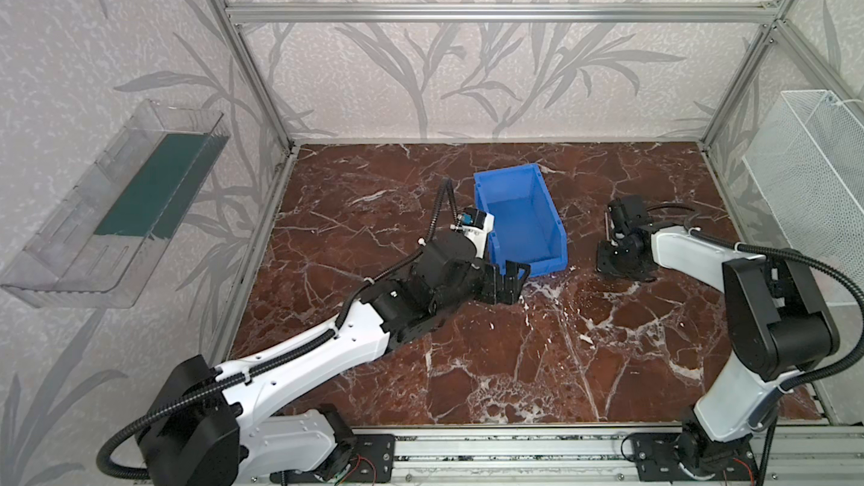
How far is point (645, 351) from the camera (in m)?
0.875
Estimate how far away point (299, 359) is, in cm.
47.2
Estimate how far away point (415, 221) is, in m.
1.079
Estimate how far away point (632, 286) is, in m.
0.961
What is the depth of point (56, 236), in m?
0.601
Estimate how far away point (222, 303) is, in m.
0.982
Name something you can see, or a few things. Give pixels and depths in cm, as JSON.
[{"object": "aluminium frame horizontal bar", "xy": [737, 12], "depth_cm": 95.6}]
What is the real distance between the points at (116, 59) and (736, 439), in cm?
110.1
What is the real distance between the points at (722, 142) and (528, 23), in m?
0.652
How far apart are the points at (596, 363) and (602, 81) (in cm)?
67.5
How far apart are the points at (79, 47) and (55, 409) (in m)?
0.502
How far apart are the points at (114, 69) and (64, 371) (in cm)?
44.7
